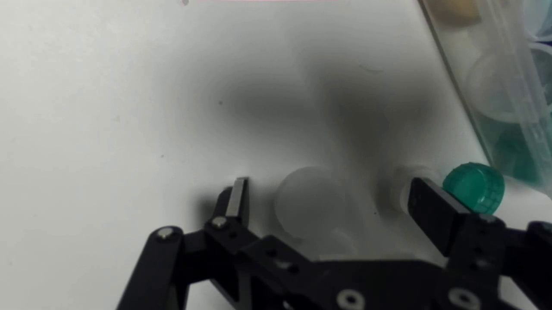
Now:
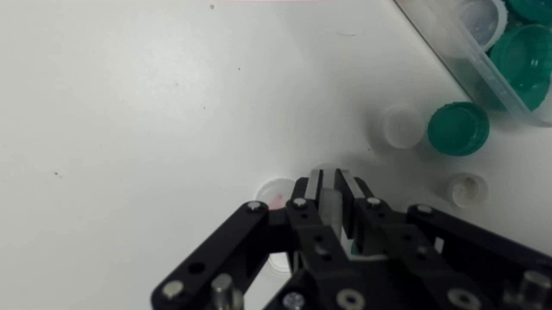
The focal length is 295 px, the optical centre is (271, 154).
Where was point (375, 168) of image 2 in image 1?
[378, 234]
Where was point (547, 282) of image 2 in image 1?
on the gripper
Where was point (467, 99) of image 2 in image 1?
[484, 159]
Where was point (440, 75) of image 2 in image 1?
[463, 130]
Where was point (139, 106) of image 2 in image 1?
[50, 151]
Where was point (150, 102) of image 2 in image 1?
[70, 145]
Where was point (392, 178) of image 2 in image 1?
[394, 243]
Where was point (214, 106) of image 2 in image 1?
[179, 155]
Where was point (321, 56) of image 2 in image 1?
[336, 96]
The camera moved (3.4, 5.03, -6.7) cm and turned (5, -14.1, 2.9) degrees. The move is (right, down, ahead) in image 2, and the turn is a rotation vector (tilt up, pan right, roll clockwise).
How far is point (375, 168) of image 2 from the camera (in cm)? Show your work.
Match in image 1: (378, 234)
Lens distortion: small
With the camera's turn undone = (378, 234) rotated by (-5, 14.1, -2.9) degrees = (481, 267)
Disparity in x = 481 - 375 = 106 px
Pixels from centre = 481 - 271 = 210 px
Depth = (focal length * move right - pixels from centre * move ahead) / disparity = (295 * 3.4 - 210 * (-6.7)) / 106 = (1003 - (-1407)) / 106 = 2410 / 106 = 22.7 cm
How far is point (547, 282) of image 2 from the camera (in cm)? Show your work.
Match in image 1: it moves with the camera, so can't triangulate
Depth ≈ 8.3 cm
